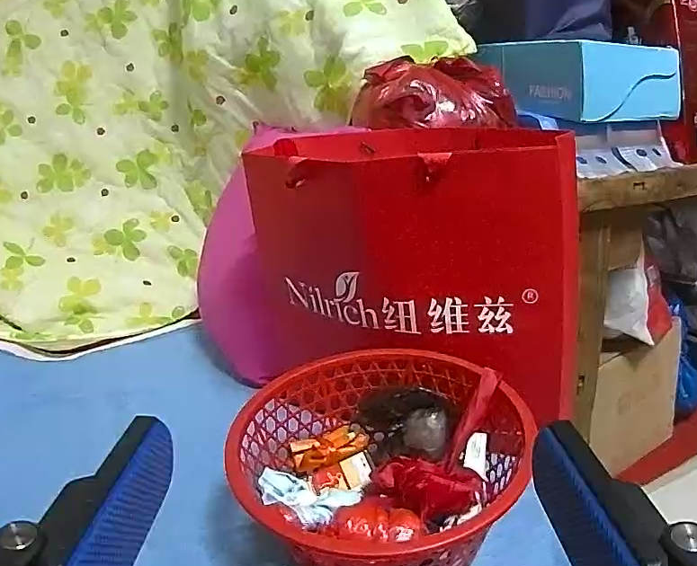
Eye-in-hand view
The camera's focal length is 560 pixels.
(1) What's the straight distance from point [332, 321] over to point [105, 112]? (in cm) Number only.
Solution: 89.3
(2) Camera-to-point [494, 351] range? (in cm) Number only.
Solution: 50.1
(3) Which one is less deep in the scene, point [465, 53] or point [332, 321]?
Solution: point [332, 321]
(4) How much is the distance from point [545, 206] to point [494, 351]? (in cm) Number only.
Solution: 14.7
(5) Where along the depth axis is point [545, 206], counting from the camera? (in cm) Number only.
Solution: 43.4
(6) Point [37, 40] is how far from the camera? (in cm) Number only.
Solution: 105.3
